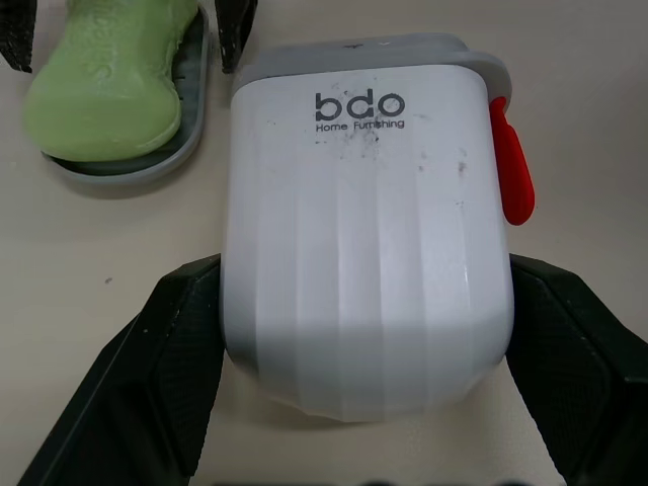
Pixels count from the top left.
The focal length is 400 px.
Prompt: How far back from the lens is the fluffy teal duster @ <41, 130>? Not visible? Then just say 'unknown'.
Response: unknown

Prompt: Give the pixel coordinates of the white soap case cover. Not visible? Then just say 'unknown'.
Response: <363, 253>

Prompt: Quick one: depth of the spot at pixel <258, 156>?
Response: 8.3 cm.

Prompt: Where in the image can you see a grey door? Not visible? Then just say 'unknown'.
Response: unknown

Prompt: Please tell me the depth of the spot at pixel <222, 337> as seen from the camera.
Response: 8.2 cm.

